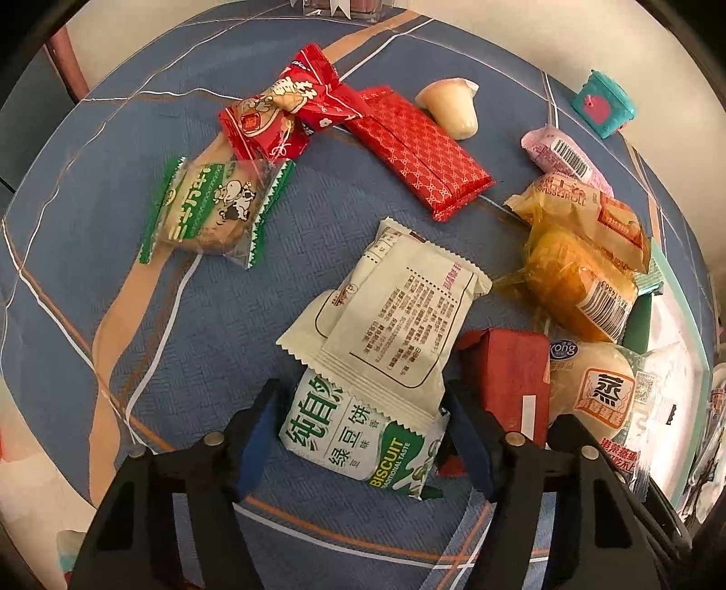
How far into the scene is the blue checked tablecloth at [218, 327], counting from the camera?
A. 0.343m B. 0.203m C. 0.120m
Answer: C. 0.120m
How far into the scene is the red patterned bar at [418, 150], counting from the camera?
A. 0.562m B. 0.147m C. 0.287m
Answer: B. 0.147m
How far into the scene is the red box at [504, 376], counting from the camera?
A. 0.194m B. 0.107m
Answer: B. 0.107m
How far into the scene is the red candy bag at [277, 118], counting from the camera?
A. 0.259m B. 0.118m
Answer: B. 0.118m
How far into the scene is the green-edged cookie packet at [209, 209], counting from the camera?
A. 0.166m B. 0.074m C. 0.248m D. 0.111m
Answer: D. 0.111m
How far into the scene is the orange cake packet at [576, 285], counting from the camera?
A. 0.152m B. 0.106m
Answer: B. 0.106m
So how far away from us is the jelly cup at [448, 108] in this picture?
A. 0.088m B. 0.144m
Answer: B. 0.144m
What depth does the camera see the pink packet at [563, 154] at?
A. 0.074m B. 0.143m C. 0.275m
Answer: B. 0.143m
